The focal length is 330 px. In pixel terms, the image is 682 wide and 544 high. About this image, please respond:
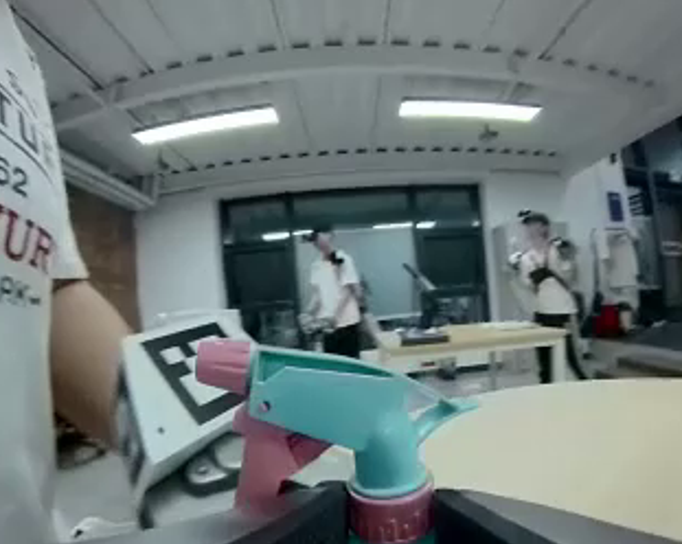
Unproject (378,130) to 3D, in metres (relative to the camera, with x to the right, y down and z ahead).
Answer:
(0.382, -1.577, 3.589)

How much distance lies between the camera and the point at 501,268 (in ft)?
12.683

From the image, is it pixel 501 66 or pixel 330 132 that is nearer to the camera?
pixel 501 66

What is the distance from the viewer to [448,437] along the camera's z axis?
456 mm

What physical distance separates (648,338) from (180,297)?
19.360 feet

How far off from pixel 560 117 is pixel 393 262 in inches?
104.64

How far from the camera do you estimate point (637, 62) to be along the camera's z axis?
1.968 metres

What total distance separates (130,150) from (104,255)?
3.949 ft

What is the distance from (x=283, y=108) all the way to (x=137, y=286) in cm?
288.0

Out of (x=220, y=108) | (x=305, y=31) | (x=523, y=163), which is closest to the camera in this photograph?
(x=305, y=31)

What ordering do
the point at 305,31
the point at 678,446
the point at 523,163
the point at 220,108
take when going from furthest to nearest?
the point at 523,163, the point at 220,108, the point at 305,31, the point at 678,446

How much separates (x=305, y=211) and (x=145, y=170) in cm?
209.3

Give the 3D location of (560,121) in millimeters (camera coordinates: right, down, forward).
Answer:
(2333, -1747, 3080)

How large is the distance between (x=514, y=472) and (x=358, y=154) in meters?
4.217

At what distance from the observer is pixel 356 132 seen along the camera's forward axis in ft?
11.950

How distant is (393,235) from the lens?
4.428m

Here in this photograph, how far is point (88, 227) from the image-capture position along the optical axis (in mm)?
3343

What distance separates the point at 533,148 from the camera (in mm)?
3794

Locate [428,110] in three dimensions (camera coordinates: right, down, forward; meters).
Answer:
(0.672, -1.323, 2.536)

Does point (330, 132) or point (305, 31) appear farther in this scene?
point (330, 132)

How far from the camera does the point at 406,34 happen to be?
2.158 metres

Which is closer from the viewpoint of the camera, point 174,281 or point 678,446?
point 678,446

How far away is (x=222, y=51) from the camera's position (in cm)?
224.8
